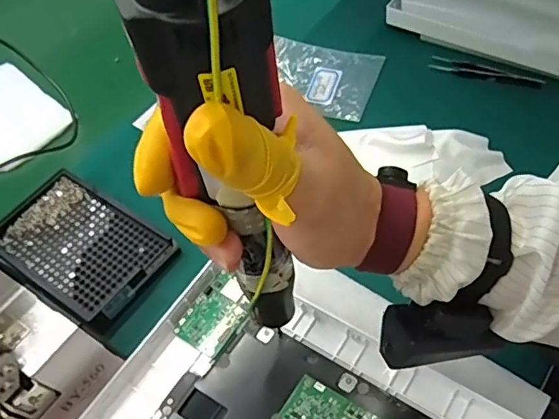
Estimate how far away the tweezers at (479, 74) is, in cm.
52.4
